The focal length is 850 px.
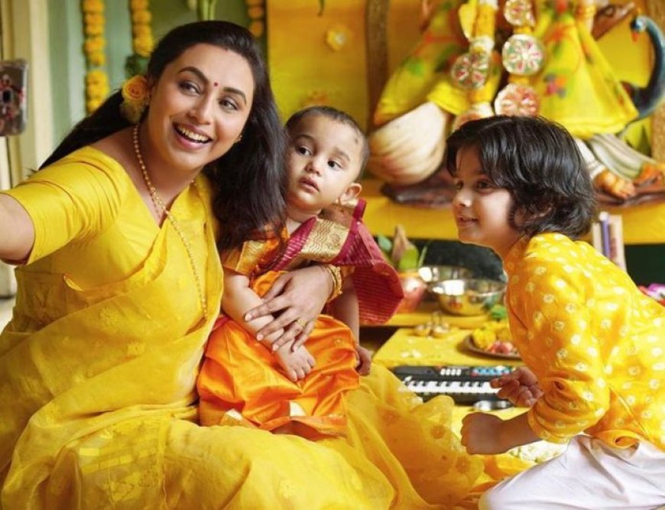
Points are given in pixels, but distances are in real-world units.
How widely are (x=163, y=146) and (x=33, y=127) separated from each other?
1.75m

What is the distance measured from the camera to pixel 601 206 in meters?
3.07

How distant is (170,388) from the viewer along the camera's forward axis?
1490mm

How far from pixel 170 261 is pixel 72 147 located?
28cm

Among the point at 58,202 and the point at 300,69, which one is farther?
the point at 300,69

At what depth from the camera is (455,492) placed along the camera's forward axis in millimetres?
1681

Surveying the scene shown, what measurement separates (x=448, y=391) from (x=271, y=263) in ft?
3.06

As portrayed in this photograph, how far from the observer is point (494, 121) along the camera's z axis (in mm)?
1479

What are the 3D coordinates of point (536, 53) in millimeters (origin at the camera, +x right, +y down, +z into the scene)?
(717, -708, 2979)

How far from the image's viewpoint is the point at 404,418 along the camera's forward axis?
1.75 m

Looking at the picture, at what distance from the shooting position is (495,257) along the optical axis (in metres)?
3.32

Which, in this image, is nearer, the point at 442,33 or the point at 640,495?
the point at 640,495

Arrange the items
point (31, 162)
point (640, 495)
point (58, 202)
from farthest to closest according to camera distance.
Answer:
point (31, 162), point (640, 495), point (58, 202)

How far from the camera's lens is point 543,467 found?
141 cm

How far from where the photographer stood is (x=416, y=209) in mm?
3229

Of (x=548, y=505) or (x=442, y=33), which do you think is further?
(x=442, y=33)

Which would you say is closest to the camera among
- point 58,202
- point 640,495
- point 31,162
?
point 58,202

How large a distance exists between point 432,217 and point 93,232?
6.72 feet

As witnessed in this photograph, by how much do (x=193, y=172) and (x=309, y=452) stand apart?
525mm

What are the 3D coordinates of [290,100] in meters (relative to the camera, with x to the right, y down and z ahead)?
(-0.17, -0.63, 3.47)

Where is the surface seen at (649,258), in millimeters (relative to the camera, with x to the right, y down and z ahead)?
(1240, 15, 3309)

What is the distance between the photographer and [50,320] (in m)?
1.48

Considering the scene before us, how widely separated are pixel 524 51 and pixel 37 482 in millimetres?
2251
